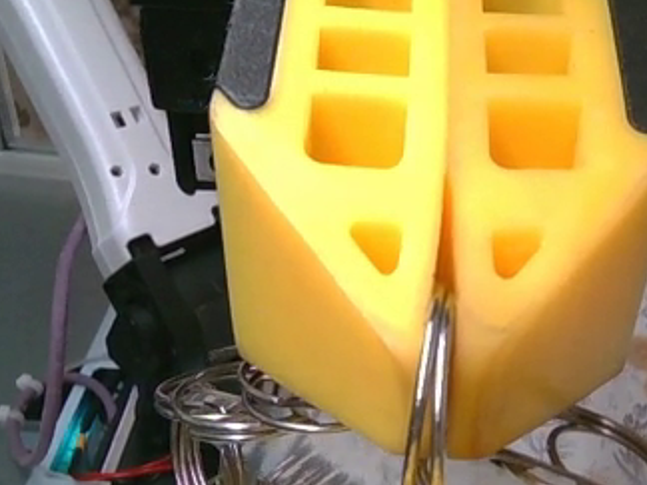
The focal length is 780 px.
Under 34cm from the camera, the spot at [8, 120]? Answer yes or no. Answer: No.
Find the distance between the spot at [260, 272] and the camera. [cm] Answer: 8.5cm.
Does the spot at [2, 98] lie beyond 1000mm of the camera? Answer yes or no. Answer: No.
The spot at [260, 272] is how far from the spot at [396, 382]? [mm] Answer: 22mm.
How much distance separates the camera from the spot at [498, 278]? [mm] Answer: 70mm.
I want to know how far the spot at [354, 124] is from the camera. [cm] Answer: 8.6cm.
